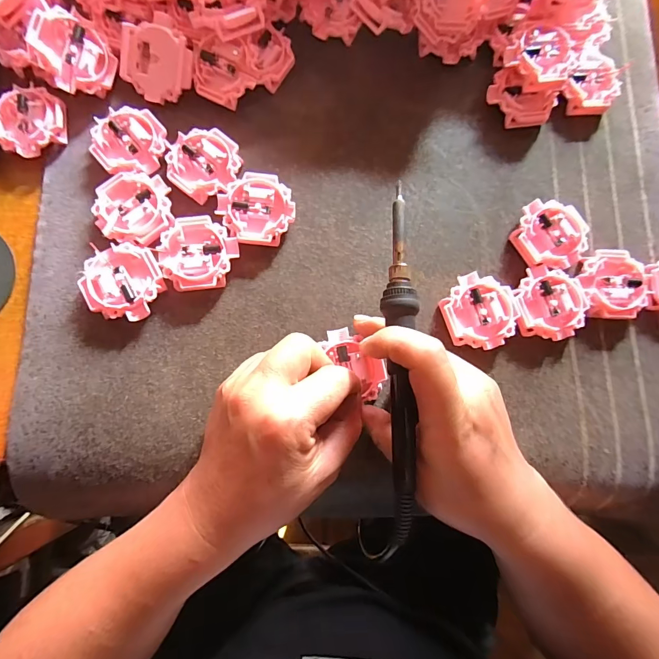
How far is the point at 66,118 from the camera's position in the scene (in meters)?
0.282

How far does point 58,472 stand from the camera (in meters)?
0.236

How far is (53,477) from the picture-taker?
23.7 centimetres

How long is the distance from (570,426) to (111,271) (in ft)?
1.129

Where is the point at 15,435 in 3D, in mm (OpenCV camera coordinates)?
(-210, 71, 235)

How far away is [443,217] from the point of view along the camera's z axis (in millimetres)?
299

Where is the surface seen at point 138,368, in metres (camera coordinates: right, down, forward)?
(-0.134, 0.027, 0.251)

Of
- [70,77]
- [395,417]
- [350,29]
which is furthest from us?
[350,29]

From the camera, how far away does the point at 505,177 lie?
12.27 inches

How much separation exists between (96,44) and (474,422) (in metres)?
0.369

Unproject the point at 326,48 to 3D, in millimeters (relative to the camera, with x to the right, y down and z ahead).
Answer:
(-4, -232, 318)

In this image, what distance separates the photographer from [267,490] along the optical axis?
0.606 feet

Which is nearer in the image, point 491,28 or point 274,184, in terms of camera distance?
point 274,184

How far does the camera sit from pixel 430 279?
28.9 cm

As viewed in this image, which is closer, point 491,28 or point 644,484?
point 644,484

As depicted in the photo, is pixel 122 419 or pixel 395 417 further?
pixel 122 419

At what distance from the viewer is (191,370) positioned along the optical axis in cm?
25.5

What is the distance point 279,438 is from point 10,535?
1.742ft

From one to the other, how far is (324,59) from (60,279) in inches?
10.63

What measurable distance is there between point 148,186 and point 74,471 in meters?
0.204

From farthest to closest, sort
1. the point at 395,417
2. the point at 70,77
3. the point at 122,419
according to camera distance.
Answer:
the point at 70,77, the point at 122,419, the point at 395,417

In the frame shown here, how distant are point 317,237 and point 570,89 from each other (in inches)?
9.52

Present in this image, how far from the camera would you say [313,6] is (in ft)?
1.013
